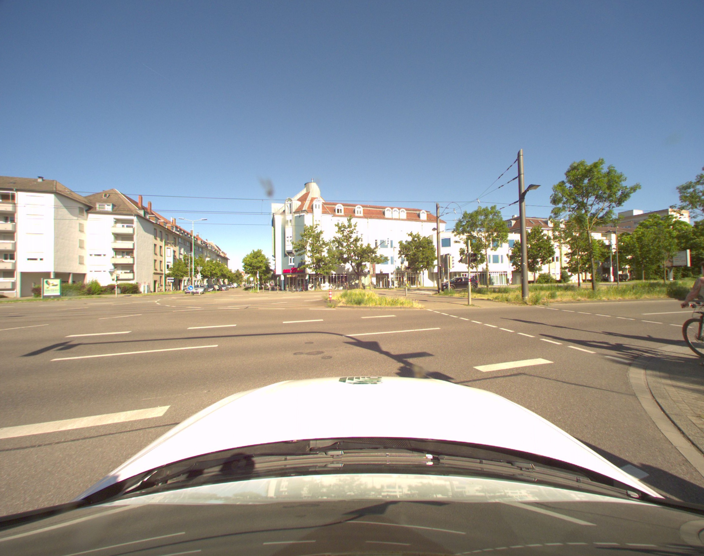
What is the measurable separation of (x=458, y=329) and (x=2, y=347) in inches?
462

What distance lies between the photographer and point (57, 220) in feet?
127

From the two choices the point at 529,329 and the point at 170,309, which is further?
the point at 170,309

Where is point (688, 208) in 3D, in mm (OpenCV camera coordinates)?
(21921, -4429, 17393)

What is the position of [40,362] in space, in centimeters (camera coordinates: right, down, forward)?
(-620, 166, 516)

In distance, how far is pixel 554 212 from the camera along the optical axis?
52.1ft

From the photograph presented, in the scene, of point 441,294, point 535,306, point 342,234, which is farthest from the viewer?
point 342,234

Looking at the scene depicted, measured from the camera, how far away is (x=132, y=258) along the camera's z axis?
4606cm

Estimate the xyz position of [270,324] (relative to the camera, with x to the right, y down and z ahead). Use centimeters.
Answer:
(-297, 164, 910)

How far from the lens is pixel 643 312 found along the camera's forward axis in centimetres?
1057

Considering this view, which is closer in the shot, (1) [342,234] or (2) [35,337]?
(2) [35,337]

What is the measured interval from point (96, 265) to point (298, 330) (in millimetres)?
56576

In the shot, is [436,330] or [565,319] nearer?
[436,330]

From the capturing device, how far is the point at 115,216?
45.8 meters

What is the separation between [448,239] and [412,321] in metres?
47.7

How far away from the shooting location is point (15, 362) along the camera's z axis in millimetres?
5240

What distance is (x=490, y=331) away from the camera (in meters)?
7.32

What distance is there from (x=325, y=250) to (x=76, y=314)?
1098 inches

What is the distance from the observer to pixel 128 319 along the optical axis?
11.2 metres

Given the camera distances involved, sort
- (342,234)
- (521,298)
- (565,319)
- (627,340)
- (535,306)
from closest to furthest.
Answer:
(627,340)
(565,319)
(535,306)
(521,298)
(342,234)

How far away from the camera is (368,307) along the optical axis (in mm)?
13144

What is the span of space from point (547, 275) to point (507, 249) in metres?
11.9

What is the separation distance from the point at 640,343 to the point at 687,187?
73.4ft
